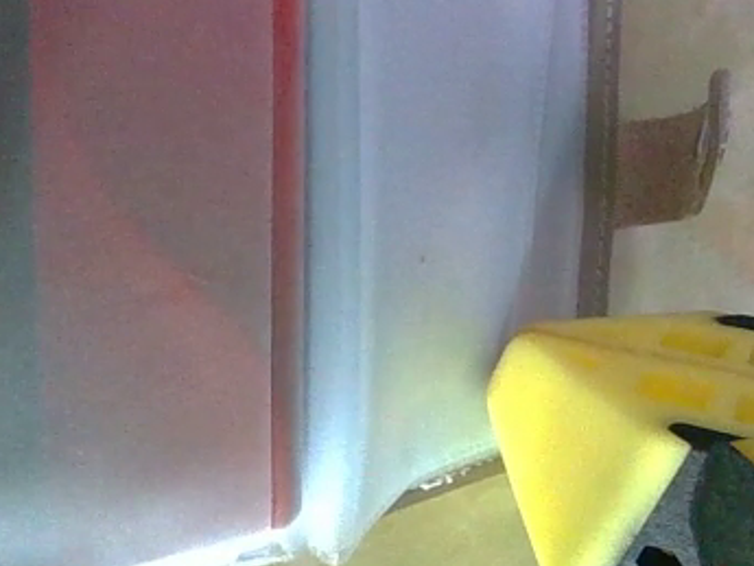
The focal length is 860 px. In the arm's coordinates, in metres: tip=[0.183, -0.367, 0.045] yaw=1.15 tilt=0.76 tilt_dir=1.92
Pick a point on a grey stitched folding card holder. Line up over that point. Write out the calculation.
Grey stitched folding card holder: at (134, 173)
Where the gripper would land: (195, 387)
Error right in the picture ≈ -0.009 m
Error up in the picture ≈ 0.028 m
Picture right, in the arm's axes = (cos(yaw), sin(yaw)) = (cos(1.15), sin(1.15)) = (0.408, 0.913)
Picture up, in the arm's axes = (-sin(yaw), cos(yaw)) = (-0.913, 0.408)
Move = error right · picture right + error up · picture up = -0.009 · (0.408, 0.913) + 0.028 · (-0.913, 0.408) = (-0.029, 0.003) m
New position = tip + move = (0.183, -0.367) + (-0.029, 0.003) = (0.154, -0.364) m
Length of the move = √((-0.029)² + 0.003²) = 0.029 m
Lined up before moving (within 0.02 m)? 0.029 ≥ 0.02, so no
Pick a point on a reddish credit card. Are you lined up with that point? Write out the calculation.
Reddish credit card: at (81, 46)
Where the gripper would land: (195, 387)
Error right in the picture ≈ -0.017 m
Error up in the picture ≈ 0.043 m
Picture right, in the arm's axes = (cos(yaw), sin(yaw)) = (cos(1.15), sin(1.15)) = (0.408, 0.913)
Picture up, in the arm's axes = (-sin(yaw), cos(yaw)) = (-0.913, 0.408)
Move = error right · picture right + error up · picture up = -0.017 · (0.408, 0.913) + 0.043 · (-0.913, 0.408) = (-0.046, 0.002) m
New position = tip + move = (0.183, -0.367) + (-0.046, 0.002) = (0.137, -0.365) m
Length of the move = √((-0.046)² + 0.002²) = 0.046 m
Lined up (within 0.02 m)? 0.046 ≥ 0.02, so no
